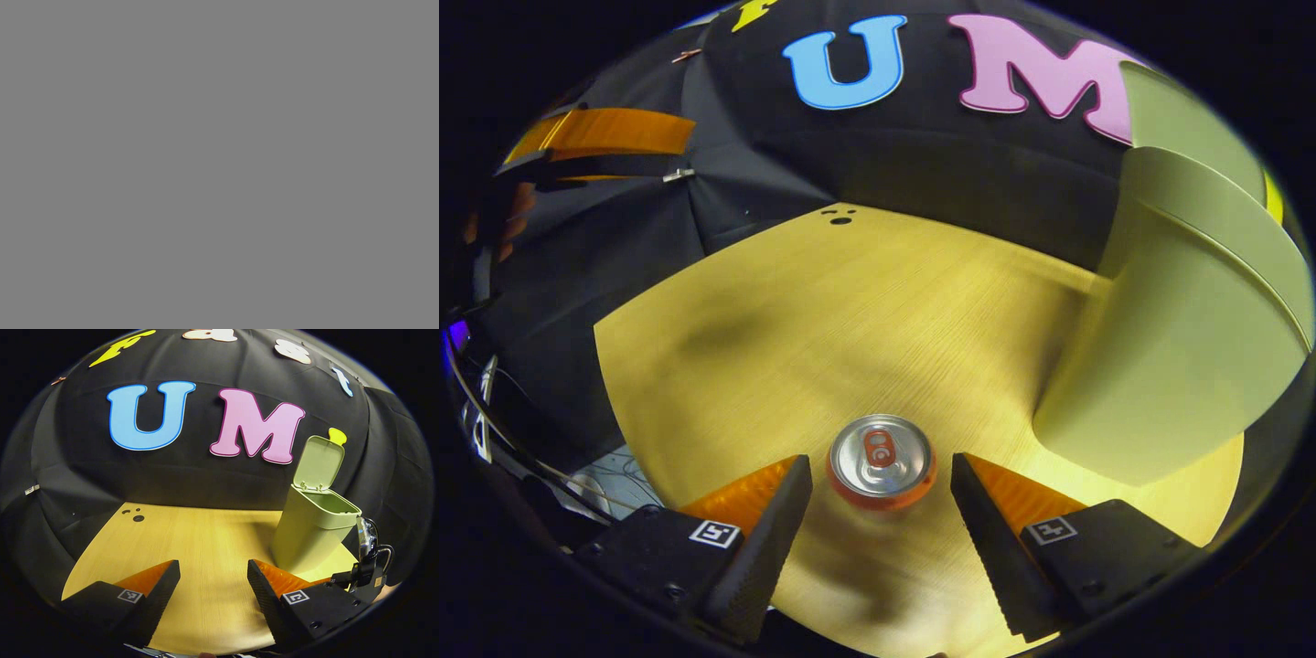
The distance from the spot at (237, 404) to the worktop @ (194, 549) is 23 inches.
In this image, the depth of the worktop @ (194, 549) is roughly 18 inches.
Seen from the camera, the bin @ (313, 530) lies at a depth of 11 inches.
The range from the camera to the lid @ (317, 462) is 15 inches.
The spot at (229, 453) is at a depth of 20 inches.
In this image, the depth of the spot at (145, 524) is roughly 21 inches.
